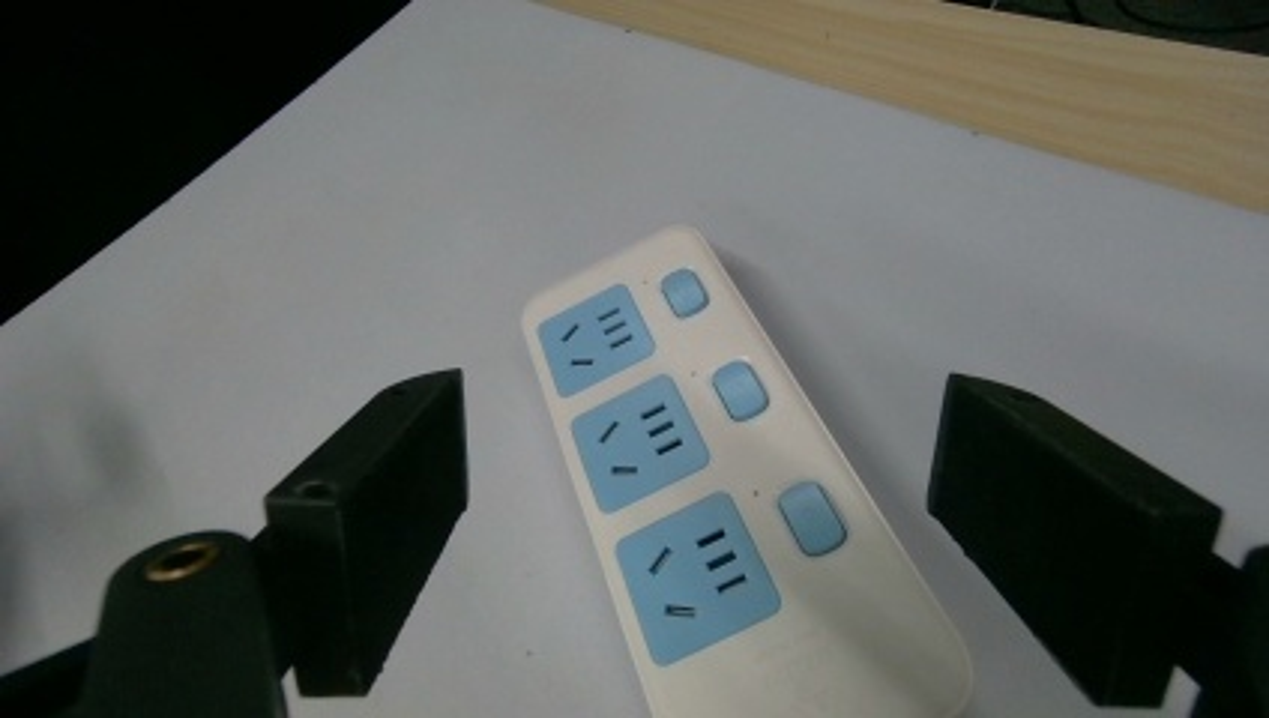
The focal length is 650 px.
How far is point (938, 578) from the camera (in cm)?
17.4
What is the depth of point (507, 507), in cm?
22.6
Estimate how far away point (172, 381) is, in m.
0.324
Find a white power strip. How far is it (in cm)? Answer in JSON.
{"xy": [782, 617], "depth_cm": 15.3}
